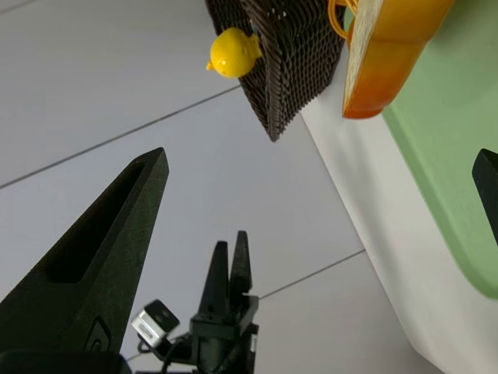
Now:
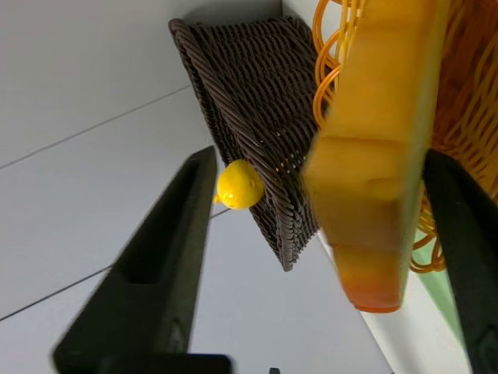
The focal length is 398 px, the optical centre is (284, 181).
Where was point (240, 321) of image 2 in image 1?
[227, 198]
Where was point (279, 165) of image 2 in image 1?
[271, 11]
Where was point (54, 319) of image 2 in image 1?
[52, 189]
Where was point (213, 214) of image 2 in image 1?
[205, 98]
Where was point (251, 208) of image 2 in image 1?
[242, 81]
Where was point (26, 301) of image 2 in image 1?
[25, 171]
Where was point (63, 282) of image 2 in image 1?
[59, 154]
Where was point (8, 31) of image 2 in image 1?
out of view
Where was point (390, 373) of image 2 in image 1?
[361, 250]
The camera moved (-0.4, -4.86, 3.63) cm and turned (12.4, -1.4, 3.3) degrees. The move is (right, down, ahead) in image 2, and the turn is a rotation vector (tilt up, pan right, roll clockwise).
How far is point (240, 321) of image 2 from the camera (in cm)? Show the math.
In image 1: (227, 198)
Lens distortion: small
Without the rotation = (227, 198) rotated by (-12.4, 1.4, -3.3) degrees = (239, 289)
Parallax in y = 289 − 321 = -32 px
Pixels from centre = 289 − 181 = 108 px
Depth = (focal length × move down − pixels from centre × move ahead) ÷ parallax = (398 × (-4.86) − 108 × 3.63) ÷ (-32) = (-1934.28 − 392.04) ÷ (-32) = -2326.32 ÷ (-32) = 72.7 cm
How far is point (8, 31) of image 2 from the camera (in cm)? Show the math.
In image 1: out of view, so can't triangulate
Depth by eye ≈ 28.5 cm
